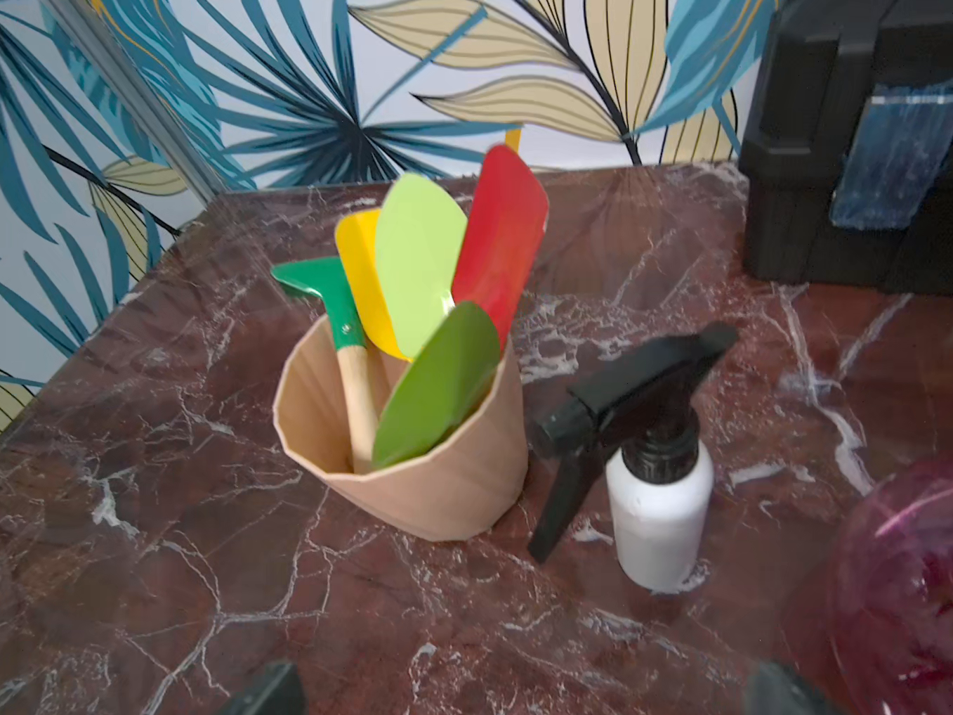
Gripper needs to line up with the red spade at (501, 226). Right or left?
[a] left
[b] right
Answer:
a
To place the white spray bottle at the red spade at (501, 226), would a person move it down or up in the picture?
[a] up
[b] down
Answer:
a
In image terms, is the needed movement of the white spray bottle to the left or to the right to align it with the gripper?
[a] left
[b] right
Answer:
a
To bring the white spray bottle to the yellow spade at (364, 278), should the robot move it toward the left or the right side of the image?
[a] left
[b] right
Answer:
a
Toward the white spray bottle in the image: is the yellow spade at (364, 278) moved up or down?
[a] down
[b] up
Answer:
a
